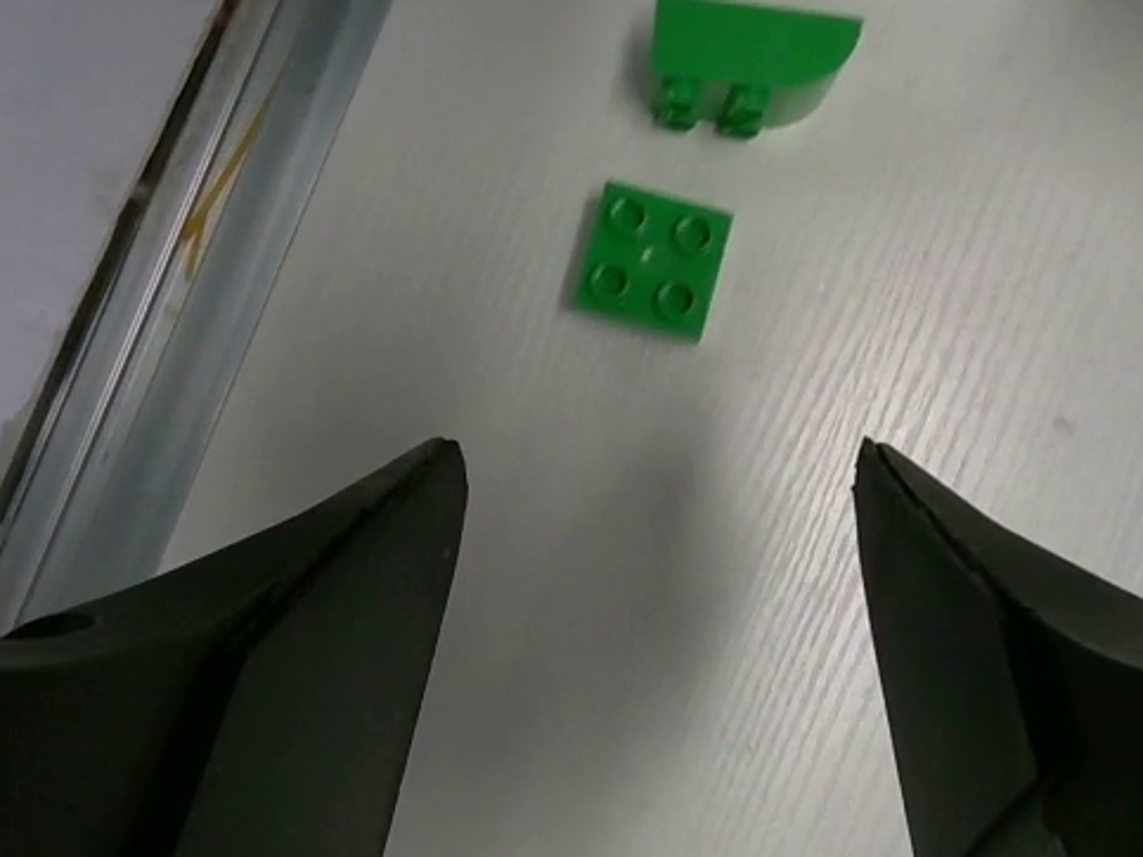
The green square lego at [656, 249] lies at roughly 218 millimetres from the camera.
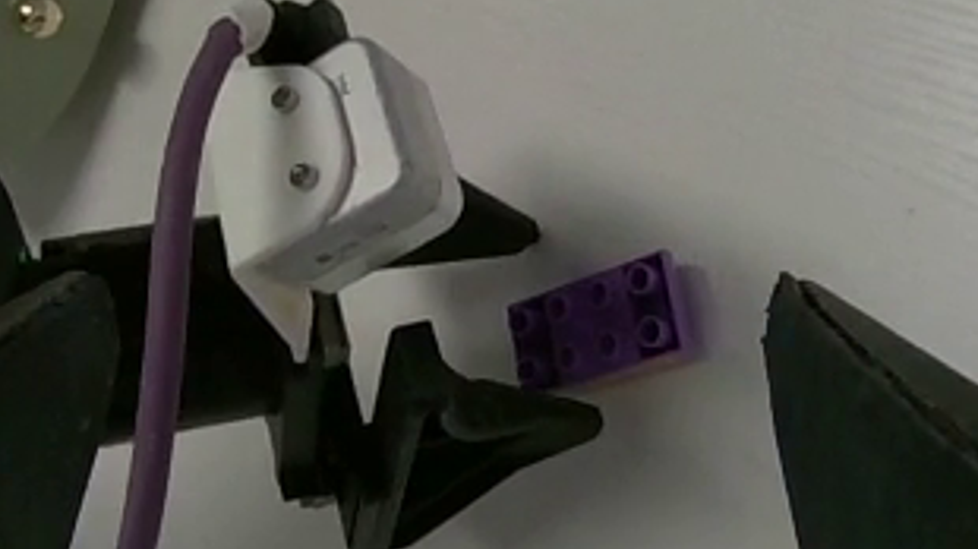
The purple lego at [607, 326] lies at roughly 382 millimetres from the camera.
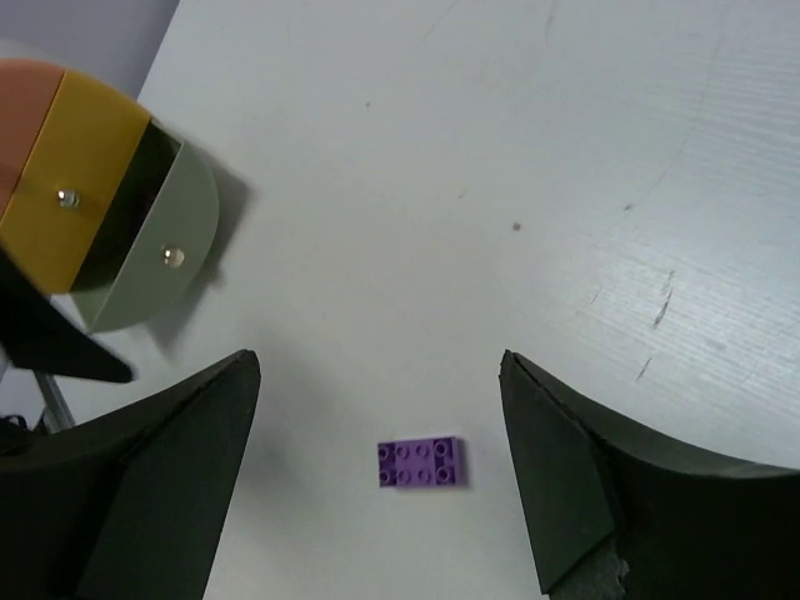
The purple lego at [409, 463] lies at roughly 339 millimetres from the camera.
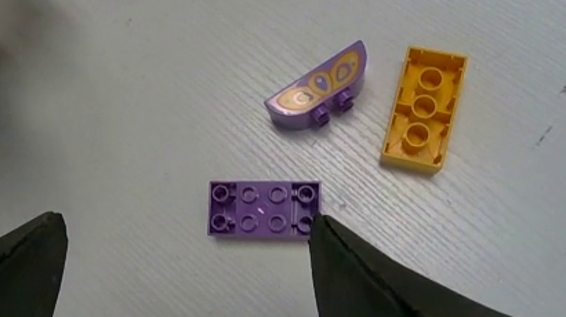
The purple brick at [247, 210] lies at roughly 306 millimetres from the camera.
